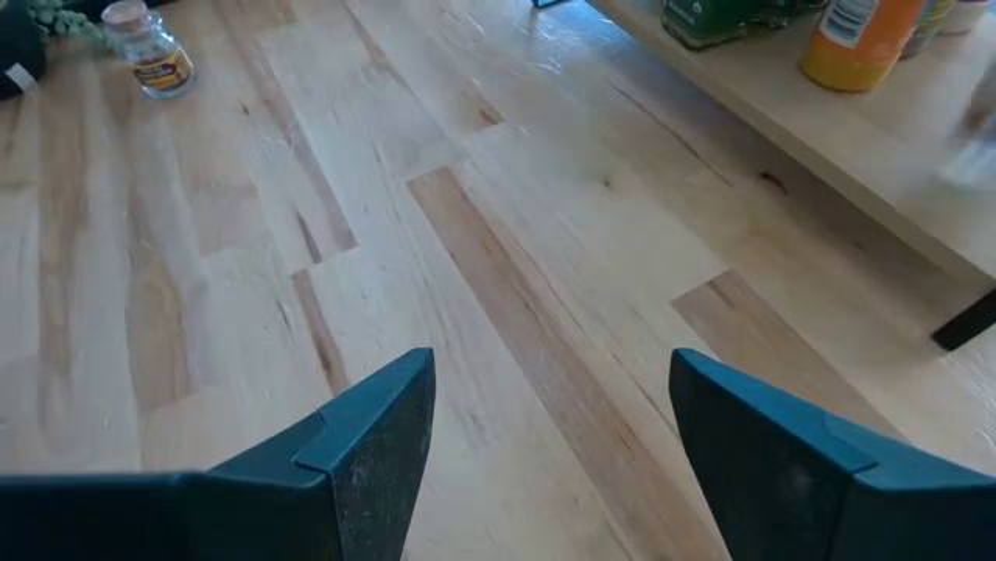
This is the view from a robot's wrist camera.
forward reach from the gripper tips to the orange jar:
20.0cm
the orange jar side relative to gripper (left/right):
right
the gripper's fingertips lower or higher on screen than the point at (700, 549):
higher
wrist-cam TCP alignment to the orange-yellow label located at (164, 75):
27.9cm to the left, 7.1cm up
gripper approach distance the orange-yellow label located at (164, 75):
32.7cm
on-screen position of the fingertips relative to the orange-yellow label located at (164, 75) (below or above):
below
